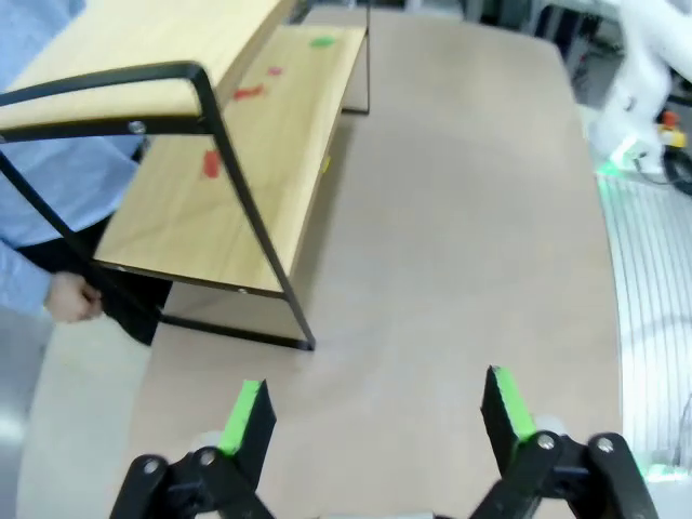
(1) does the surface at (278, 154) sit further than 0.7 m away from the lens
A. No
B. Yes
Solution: A
